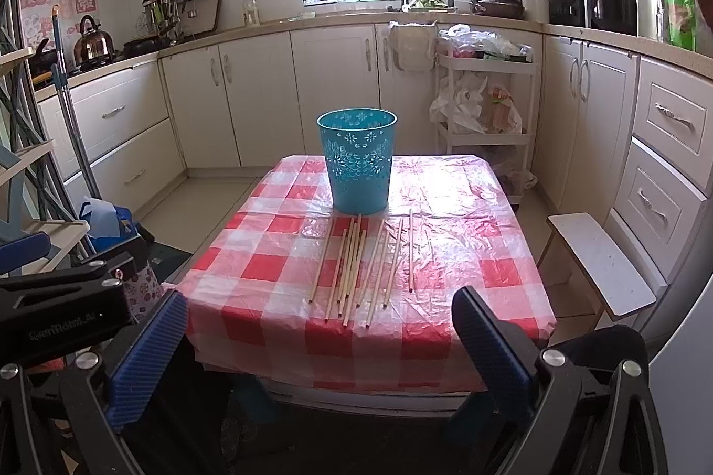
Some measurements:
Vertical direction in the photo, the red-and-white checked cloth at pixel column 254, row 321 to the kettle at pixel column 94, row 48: up.
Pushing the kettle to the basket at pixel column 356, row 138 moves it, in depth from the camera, closer
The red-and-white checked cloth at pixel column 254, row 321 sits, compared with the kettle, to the right in the photo.
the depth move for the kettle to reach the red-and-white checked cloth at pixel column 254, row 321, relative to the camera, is closer
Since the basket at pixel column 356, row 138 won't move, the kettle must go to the right in the image to meet it.
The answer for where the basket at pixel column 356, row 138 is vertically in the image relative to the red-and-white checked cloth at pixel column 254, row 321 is up.
